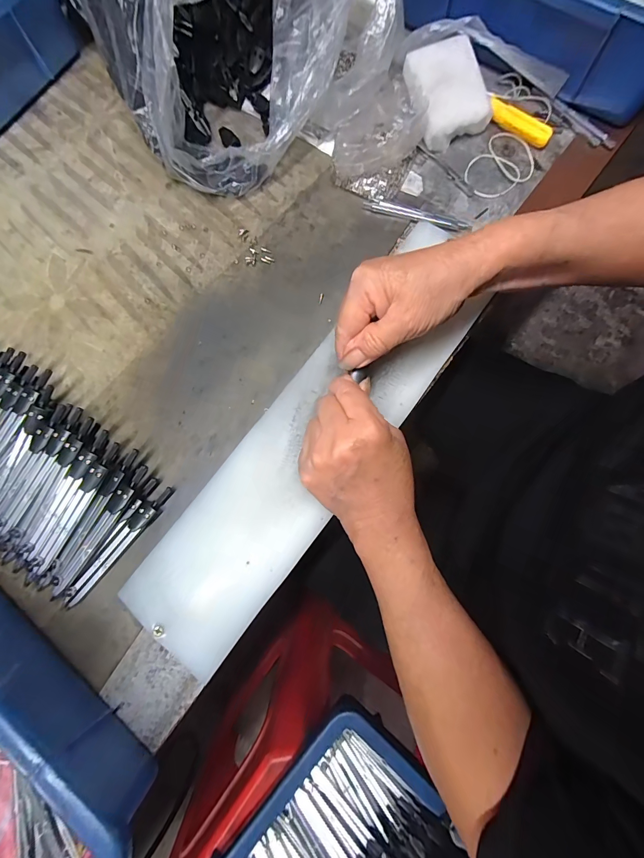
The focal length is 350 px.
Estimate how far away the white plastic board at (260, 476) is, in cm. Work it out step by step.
Edges: (484, 301), (196, 679)
True span ≈ 38.4 cm
Span in the image = √((484 - 196)² + (679 - 301)²) = 475 px
Depth = focal length × true span / span in the image = 350 × 38.4 / 475 = 28.3 cm
